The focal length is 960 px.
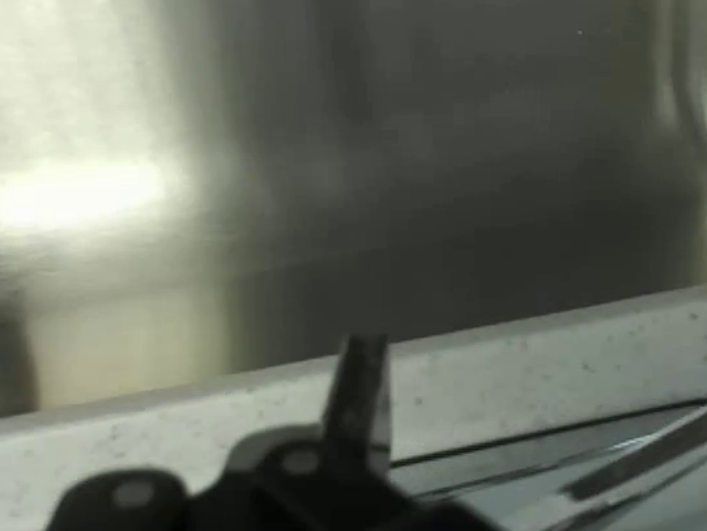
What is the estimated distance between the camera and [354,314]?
355 mm

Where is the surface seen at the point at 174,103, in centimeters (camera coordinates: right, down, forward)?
(-7.2, -6.6, 39.7)

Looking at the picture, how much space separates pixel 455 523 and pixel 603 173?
0.33 m

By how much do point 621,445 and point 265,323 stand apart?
0.453ft

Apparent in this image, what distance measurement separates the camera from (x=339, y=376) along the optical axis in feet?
0.46

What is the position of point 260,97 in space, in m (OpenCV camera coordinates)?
(-0.037, -0.069, 0.398)

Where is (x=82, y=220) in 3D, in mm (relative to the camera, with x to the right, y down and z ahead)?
(-109, -19, 406)

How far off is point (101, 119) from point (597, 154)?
207 mm

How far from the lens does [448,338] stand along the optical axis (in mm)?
285

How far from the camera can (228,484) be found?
123 millimetres

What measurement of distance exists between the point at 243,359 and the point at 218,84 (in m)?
0.12

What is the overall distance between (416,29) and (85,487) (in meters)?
0.31

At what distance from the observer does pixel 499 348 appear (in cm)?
27.9

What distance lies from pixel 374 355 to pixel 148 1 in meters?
0.28

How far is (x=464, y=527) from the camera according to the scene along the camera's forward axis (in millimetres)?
95

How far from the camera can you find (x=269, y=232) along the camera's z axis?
0.41 m

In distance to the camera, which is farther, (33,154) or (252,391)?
(33,154)

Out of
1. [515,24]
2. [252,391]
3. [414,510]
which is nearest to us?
[414,510]

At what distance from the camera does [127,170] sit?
40.4 cm

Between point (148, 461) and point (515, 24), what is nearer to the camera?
point (148, 461)

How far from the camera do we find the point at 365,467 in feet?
0.38

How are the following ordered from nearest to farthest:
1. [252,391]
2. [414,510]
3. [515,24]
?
[414,510] < [252,391] < [515,24]

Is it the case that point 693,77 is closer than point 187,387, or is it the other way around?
point 187,387
